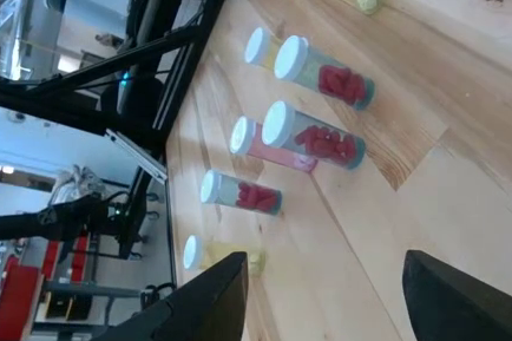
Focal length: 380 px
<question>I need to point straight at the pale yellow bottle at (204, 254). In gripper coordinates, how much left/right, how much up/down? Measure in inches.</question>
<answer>2.9 in to the left / 3.3 in down</answer>
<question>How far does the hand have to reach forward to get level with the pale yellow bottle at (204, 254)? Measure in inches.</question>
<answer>6.4 in</answer>
